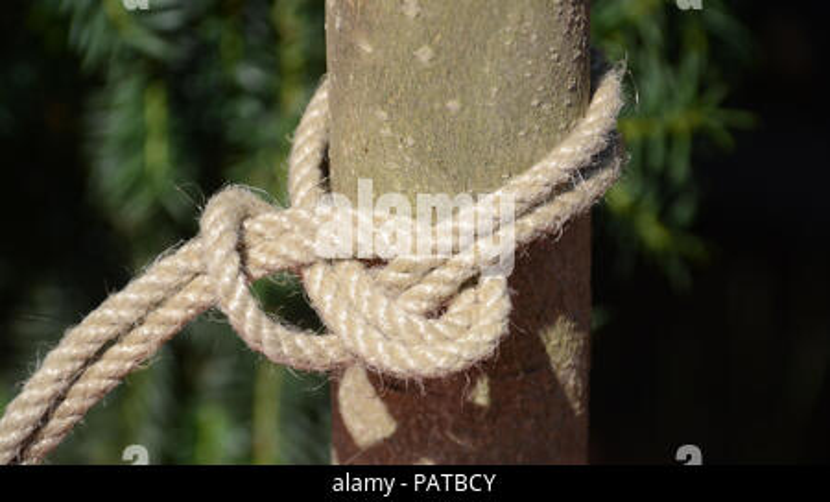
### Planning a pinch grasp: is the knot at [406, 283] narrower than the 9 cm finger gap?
No

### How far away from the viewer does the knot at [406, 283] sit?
15.9 in.

